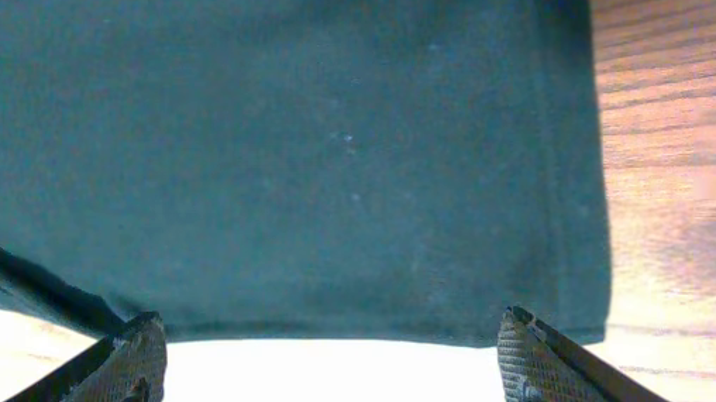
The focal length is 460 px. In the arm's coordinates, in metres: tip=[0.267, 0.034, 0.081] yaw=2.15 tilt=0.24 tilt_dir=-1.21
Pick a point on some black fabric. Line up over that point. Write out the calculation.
Black fabric: at (240, 130)
Where the gripper would land: (385, 181)
Error right in the image: about -0.060 m
Error up in the image: about 0.016 m
Image right, in the arm's axes = (cos(yaw), sin(yaw)) = (cos(2.15), sin(2.15)) = (-0.547, 0.837)
Image up, in the arm's axes = (-sin(yaw), cos(yaw)) = (-0.837, -0.547)
Move = error right * image right + error up * image up = -0.060 * (-0.547, 0.837) + 0.016 * (-0.837, -0.547) = (0.019, -0.059) m
Target = tip + move = (0.267, 0.034) + (0.019, -0.059) = (0.286, -0.025) m
Length of the move = sqrt(0.019^2 + (-0.059)^2) = 0.062 m
Lined up before the move (within 0.02 m)? 0.062 >= 0.02, so no
